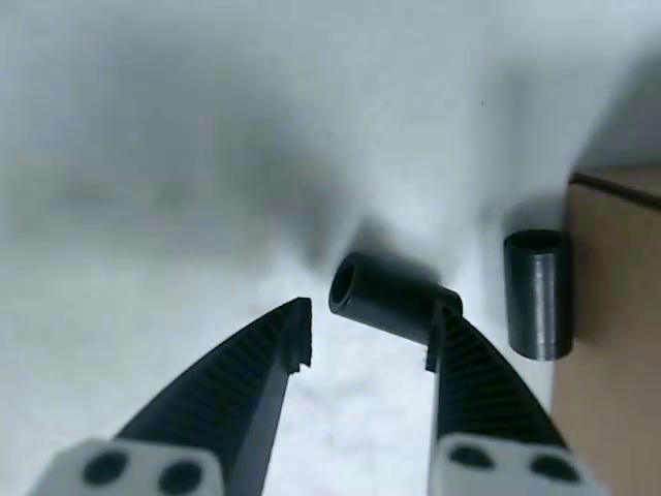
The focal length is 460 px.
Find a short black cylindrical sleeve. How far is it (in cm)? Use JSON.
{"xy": [391, 298], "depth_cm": 14.1}
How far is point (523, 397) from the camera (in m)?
0.095
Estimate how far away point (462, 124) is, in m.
0.133
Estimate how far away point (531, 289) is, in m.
0.144
